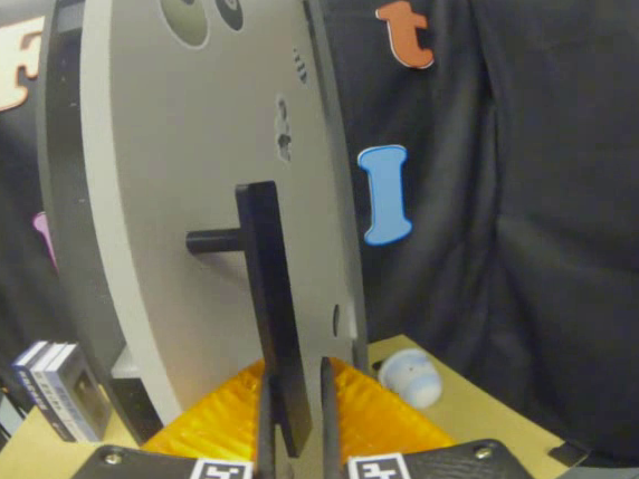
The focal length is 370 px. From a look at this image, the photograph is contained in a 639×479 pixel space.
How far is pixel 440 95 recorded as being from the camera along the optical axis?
1.043m

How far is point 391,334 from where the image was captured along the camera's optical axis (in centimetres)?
114.5

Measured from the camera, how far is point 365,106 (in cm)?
96.0

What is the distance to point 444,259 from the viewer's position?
1.151 m

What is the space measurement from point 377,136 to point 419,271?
1.617 ft

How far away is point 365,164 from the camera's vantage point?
38.92 inches

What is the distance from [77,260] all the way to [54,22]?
0.398 m

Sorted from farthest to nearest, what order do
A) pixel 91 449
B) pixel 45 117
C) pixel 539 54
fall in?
pixel 539 54, pixel 91 449, pixel 45 117

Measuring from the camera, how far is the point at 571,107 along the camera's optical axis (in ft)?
2.778

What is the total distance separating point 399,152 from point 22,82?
43.33 inches

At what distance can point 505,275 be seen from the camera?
3.928 ft

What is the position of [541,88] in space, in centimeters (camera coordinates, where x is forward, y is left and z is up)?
(92.6, -72.5, 53.9)

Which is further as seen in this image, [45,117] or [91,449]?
[91,449]

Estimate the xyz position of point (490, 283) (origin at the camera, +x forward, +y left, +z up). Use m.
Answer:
(1.261, -0.643, -0.193)

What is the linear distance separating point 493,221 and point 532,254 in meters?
0.200

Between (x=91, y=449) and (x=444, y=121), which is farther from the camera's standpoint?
(x=444, y=121)

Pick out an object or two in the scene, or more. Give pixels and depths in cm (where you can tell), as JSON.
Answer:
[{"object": "door", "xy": [202, 161]}, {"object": "box", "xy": [65, 390], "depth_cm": 55.6}]

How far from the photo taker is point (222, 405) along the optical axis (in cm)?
10.7
